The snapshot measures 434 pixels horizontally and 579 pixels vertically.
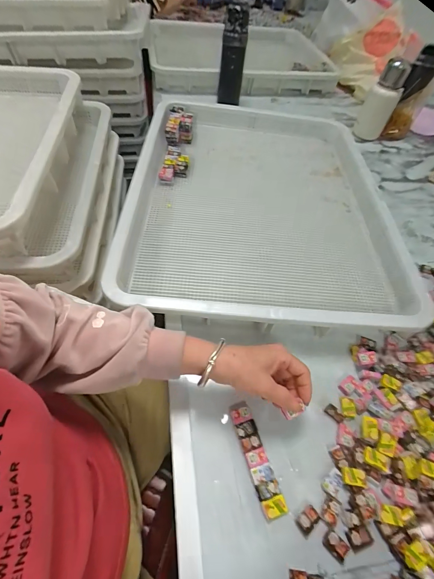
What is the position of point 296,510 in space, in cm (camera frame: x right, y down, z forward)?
(8.9, 24.6, 33.3)

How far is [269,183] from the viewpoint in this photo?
67.1 cm

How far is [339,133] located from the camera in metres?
0.77

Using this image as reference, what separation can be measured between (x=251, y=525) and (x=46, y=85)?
820 mm

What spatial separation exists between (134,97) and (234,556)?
1.00 meters

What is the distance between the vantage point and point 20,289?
270 mm

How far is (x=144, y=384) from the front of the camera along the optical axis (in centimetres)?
45.9

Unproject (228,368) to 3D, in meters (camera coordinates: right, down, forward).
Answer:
(0.012, 0.086, 0.323)

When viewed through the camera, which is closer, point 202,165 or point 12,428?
point 12,428

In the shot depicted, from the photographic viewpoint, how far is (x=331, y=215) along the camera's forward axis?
633 millimetres

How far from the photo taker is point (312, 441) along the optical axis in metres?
0.38

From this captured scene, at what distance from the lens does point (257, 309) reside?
403 millimetres

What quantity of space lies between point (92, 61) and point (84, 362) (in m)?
0.82

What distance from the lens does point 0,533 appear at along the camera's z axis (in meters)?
0.17

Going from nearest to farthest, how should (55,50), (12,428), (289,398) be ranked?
(12,428) → (289,398) → (55,50)

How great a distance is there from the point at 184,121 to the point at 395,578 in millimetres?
821

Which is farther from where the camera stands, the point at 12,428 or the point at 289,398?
the point at 289,398

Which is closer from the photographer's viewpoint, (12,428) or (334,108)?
(12,428)

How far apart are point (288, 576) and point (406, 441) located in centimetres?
20.4

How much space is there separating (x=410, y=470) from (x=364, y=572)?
11.8 cm

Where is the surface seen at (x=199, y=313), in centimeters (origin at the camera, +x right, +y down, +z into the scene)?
(-2.4, 3.3, 40.0)

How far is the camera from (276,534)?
0.32 m

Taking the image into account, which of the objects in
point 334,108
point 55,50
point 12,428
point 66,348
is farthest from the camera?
point 334,108
